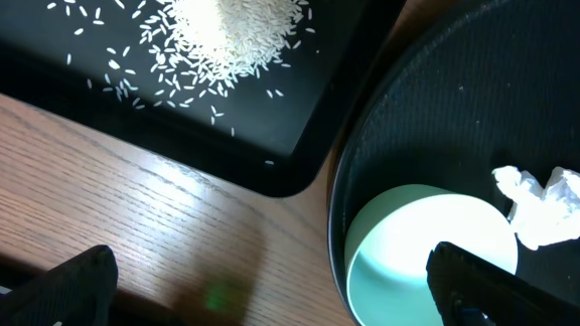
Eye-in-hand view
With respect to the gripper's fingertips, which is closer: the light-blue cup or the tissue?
The light-blue cup
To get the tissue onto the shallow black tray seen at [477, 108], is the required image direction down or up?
Up
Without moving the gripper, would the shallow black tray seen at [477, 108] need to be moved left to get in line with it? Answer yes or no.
Yes
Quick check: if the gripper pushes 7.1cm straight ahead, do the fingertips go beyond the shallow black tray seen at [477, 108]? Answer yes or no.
No
